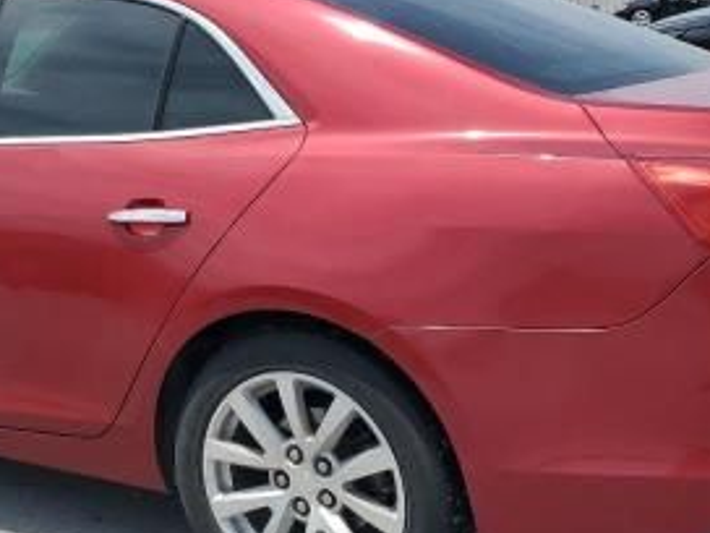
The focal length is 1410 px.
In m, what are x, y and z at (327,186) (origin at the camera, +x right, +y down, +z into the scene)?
(-0.06, -0.17, 3.04)

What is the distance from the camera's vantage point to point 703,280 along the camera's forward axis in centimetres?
274

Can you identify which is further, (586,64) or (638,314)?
(586,64)

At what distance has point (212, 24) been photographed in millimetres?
3358

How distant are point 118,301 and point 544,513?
1106 millimetres

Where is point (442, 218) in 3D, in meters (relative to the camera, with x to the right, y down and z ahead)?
(0.18, -0.10, 2.89)

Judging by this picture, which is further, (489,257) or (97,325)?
(97,325)

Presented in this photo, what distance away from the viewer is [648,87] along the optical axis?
323 cm

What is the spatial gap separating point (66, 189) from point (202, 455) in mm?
730

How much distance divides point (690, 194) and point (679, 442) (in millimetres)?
485

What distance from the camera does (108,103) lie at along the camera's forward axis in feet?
11.3

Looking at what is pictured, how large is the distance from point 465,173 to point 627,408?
57 centimetres

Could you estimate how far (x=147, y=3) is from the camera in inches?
138

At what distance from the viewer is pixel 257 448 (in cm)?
325

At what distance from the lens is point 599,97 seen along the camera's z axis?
3019 millimetres

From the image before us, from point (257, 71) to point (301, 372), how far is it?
71cm

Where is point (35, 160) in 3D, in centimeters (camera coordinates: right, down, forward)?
(-80, -27, 348)

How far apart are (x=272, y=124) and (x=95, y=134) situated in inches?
20.2

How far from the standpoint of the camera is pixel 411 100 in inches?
120

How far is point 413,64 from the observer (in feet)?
10.1
